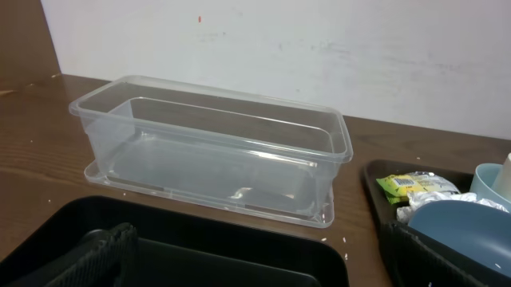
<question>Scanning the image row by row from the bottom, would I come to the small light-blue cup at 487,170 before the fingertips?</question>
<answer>no</answer>
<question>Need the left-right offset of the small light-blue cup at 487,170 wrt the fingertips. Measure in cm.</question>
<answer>right: 33.6 centimetres</answer>
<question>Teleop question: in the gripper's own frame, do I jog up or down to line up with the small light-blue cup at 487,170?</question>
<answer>down</answer>
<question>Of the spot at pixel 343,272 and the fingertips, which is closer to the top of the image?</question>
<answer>the fingertips</answer>
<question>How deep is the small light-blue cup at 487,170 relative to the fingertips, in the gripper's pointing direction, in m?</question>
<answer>0.250 metres</answer>
